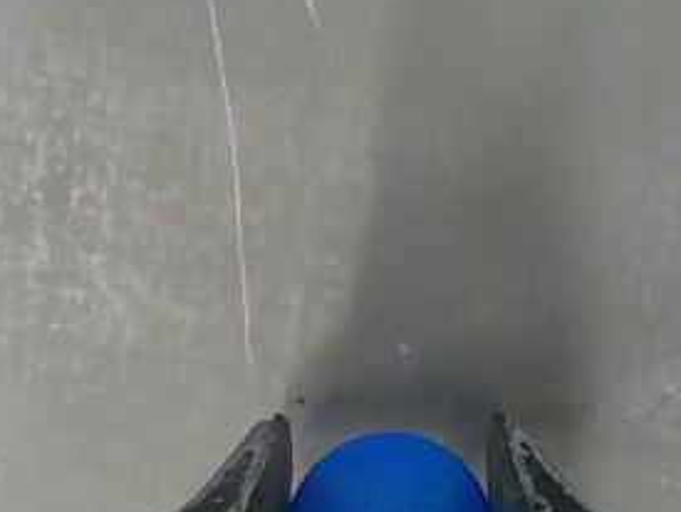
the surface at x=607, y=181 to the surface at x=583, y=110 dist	1.1 centimeters
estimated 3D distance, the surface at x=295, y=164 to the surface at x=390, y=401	4.0 centimeters
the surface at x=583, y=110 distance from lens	13.9 centimeters
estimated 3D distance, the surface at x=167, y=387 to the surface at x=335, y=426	2.8 centimeters
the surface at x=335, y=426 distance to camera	15.4 centimeters
